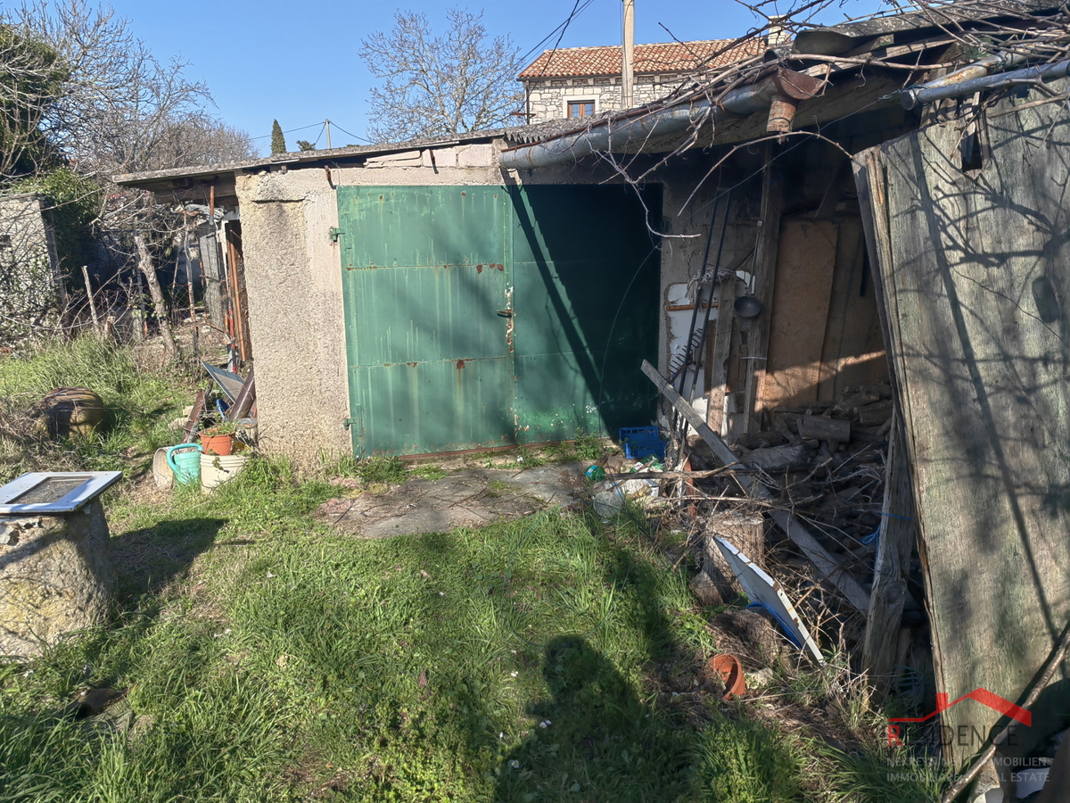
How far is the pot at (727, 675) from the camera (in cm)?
309.0
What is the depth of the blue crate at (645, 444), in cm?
629.0
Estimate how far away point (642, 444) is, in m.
6.223
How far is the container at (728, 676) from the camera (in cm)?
309.0
